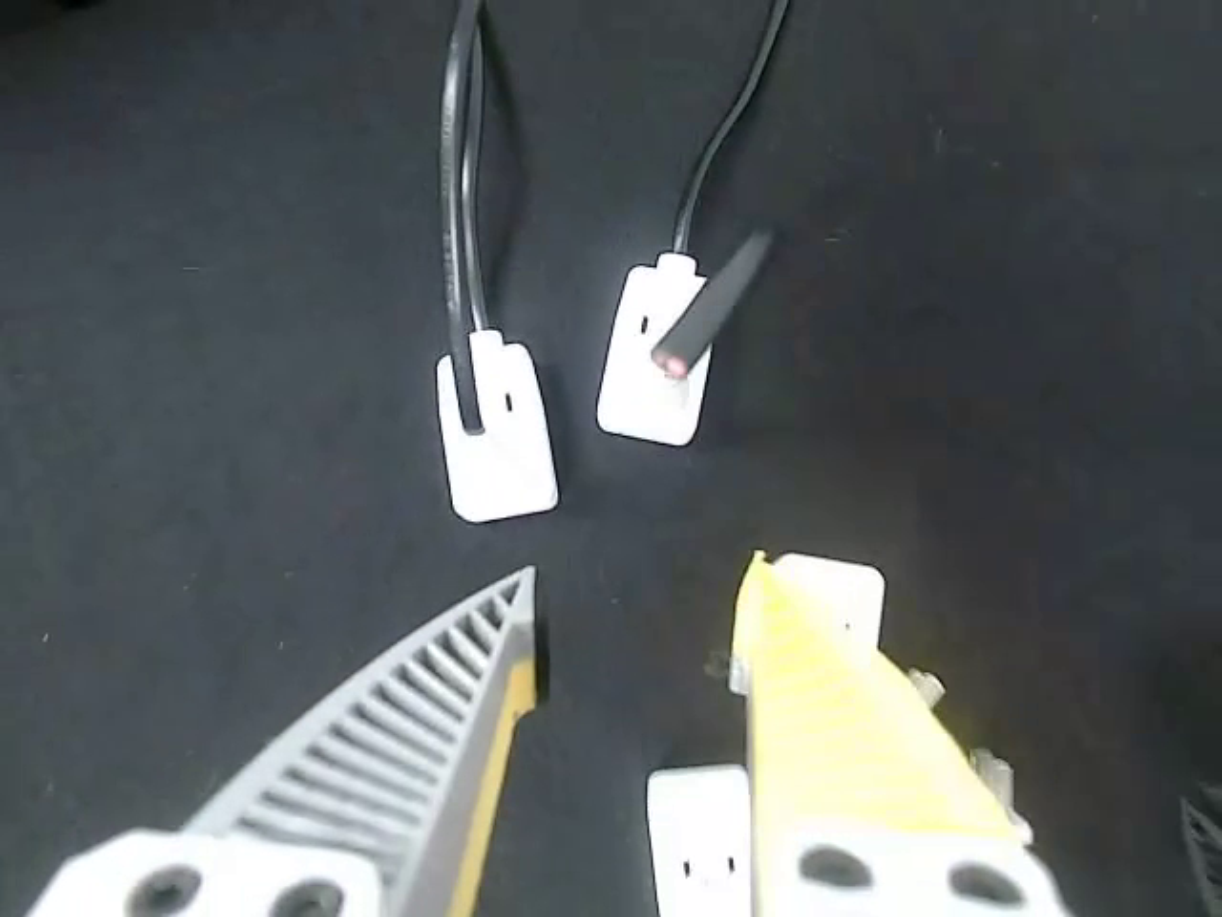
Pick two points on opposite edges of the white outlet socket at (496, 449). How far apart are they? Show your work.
Real span ≈ 5.5 cm
Endpoints: (479, 331), (507, 516)
Span in the image = √((507 − 479)² + (516 − 331)²) = 187 px
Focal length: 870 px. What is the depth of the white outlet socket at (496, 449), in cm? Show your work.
Depth = focal length × real span / span in the image = 870 × 5.5 / 187 = 25.6 cm
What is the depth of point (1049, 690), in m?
0.26
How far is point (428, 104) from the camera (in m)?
0.28
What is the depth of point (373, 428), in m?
0.27
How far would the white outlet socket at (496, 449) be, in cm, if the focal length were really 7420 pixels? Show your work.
Depth = focal length × real span / span in the image = 7420 × 5.5 / 187 = 218.2 cm
